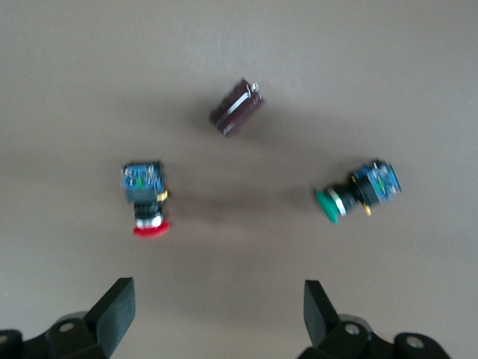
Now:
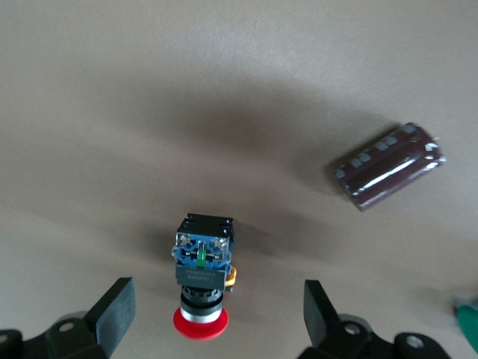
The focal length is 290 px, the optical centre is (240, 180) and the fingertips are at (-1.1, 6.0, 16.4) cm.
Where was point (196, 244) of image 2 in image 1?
[134, 174]
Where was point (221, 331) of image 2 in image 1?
[163, 230]
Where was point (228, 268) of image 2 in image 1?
[155, 185]
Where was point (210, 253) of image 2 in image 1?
[143, 178]
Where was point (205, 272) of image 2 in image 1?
[142, 191]
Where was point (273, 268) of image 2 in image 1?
[193, 187]
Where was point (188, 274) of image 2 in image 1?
[133, 194]
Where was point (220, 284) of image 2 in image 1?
[154, 197]
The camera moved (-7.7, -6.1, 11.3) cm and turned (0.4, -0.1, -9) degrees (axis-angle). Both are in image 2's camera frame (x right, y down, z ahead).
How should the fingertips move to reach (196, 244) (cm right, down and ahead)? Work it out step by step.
Match in image 1: (134, 174)
Lens distortion: small
Without the rotation = (134, 174) rotated by (-0.4, 0.1, 9) degrees = (137, 160)
Disparity in y = 160 - 244 = -84 px
Pixels from centre = 160 - 180 = -20 px
Depth = (focal length · move down - pixels from centre · move ahead) / disparity = (290 · (-6.1) - (-20) · 11.3) / (-84) = (-1769 - (-226)) / (-84) = -1543 / (-84) = 18.4 cm
Right of the camera = (x - centre x) · depth / focal length = (196 - 240) · 18.4 / 290 = -2.8 cm
Down from the camera = (y - centre y) · depth / focal length = (244 - 180) · 18.4 / 290 = 4.1 cm
Offset = (right, down, depth) - fingertips = (-2.8, 4.1, 18.4) - (-1.1, 6.0, 16.4) = (-1.7, -1.9, 2.0) cm
Between the fingers? no
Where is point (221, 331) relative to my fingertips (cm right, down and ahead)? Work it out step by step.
Match in image 1: (163, 230)
Lens distortion: small
Without the rotation = (163, 230) rotated by (-0.4, 0.1, 9) degrees = (156, 219)
Disparity in y = 219 - 331 = -112 px
Pixels from centre = 219 - 180 = 39 px
Depth = (focal length · move down - pixels from centre · move ahead) / disparity = (290 · (-6.1) - 39 · 11.3) / (-112) = (-1769 - 440.7) / (-112) = -2209.7 / (-112) = 19.7 cm
Right of the camera = (x - centre x) · depth / focal length = (221 - 240) · 19.7 / 290 = -1.3 cm
Down from the camera = (y - centre y) · depth / focal length = (331 - 180) · 19.7 / 290 = 10.3 cm
Offset = (right, down, depth) - fingertips = (-1.3, 10.3, 19.7) - (-1.1, 6.0, 16.4) = (-0.2, 4.3, 3.3) cm
Between the fingers? no
